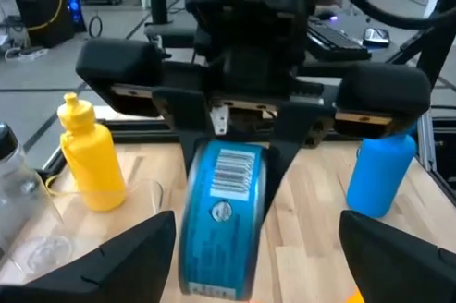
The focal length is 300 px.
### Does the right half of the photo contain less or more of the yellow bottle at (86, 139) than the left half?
Less

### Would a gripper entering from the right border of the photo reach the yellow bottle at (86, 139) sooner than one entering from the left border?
No

